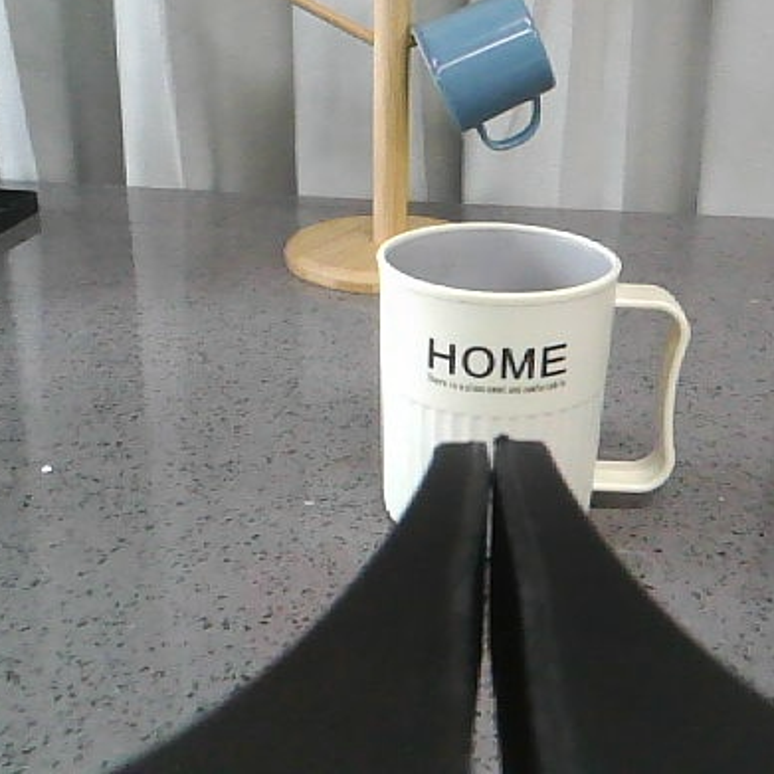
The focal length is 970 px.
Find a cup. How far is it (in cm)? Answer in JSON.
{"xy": [495, 309], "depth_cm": 29.3}
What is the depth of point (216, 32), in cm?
76.2
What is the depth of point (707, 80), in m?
0.738
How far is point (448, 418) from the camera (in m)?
0.308
